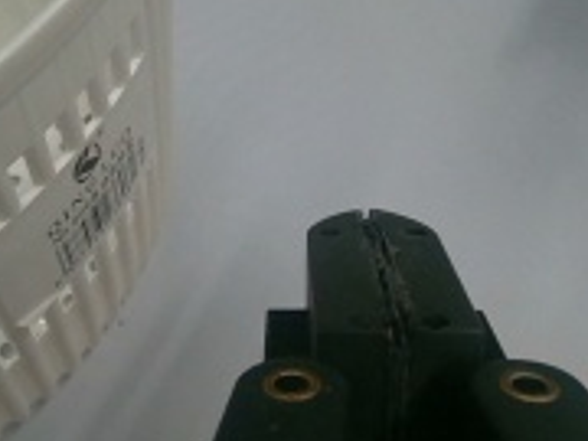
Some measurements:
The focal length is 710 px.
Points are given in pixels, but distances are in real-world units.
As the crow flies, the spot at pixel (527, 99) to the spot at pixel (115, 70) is 0.159 m.
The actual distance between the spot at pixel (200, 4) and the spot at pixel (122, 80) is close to 0.132 m.
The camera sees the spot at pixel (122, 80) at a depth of 0.131 m.
